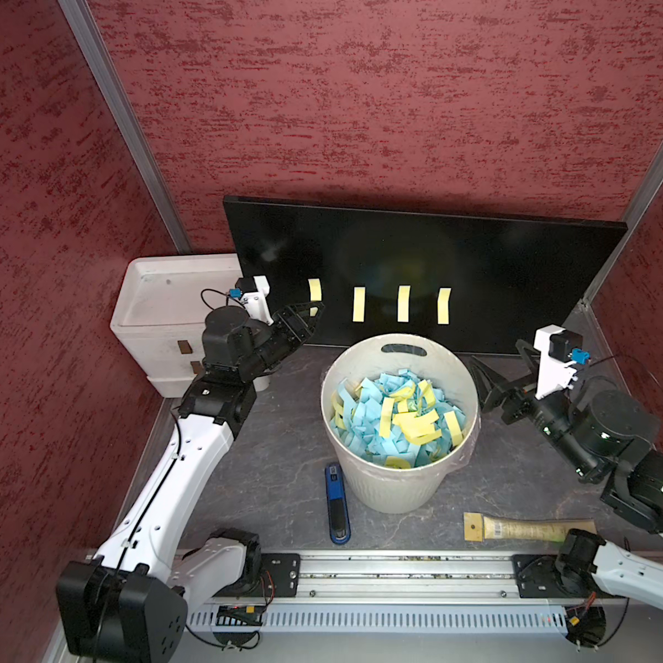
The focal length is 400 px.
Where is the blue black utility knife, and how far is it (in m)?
(335, 487), 0.830 m
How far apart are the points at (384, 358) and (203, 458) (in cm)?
39.2
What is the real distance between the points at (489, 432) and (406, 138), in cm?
70.2
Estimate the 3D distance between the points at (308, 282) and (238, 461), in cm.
46.6
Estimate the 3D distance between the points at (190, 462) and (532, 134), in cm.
92.2
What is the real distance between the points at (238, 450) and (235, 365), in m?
0.449
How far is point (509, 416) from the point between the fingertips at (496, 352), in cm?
10.8
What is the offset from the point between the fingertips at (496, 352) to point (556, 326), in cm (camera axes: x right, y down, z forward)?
4.9, -3.9, -9.5
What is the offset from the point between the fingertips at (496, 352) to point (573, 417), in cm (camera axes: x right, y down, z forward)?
6.7, 7.7, -10.4
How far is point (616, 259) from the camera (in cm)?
113.7
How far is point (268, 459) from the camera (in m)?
0.897
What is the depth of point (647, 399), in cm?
100.5
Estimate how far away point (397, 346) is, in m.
0.769
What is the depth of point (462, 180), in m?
0.981
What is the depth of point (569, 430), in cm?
49.9
